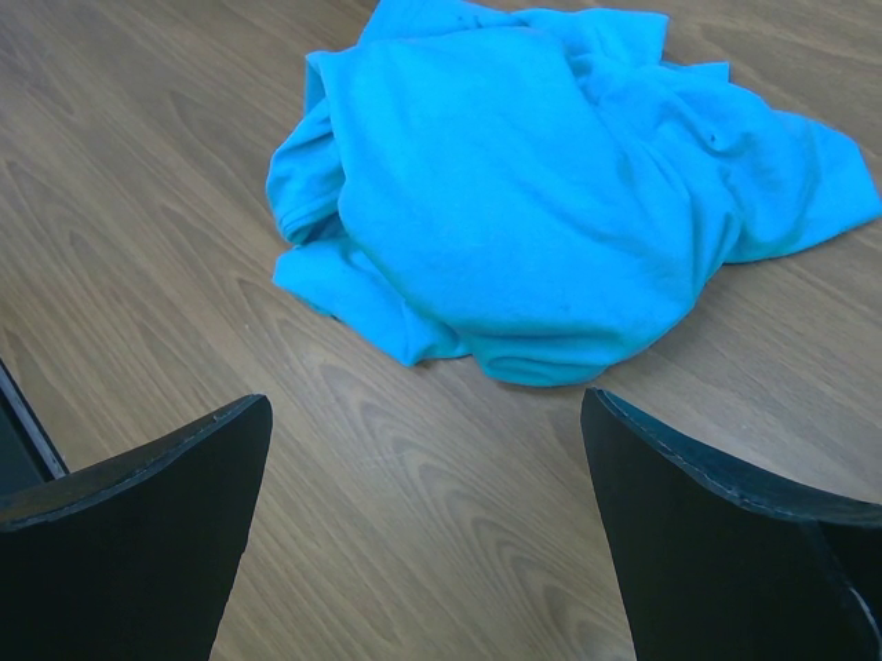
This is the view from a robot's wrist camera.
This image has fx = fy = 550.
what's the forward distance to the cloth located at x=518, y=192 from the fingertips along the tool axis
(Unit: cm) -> 11.7 cm
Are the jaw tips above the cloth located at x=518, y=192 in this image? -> No
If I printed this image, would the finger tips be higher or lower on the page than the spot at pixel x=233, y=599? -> Higher
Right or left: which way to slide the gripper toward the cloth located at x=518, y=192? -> Right
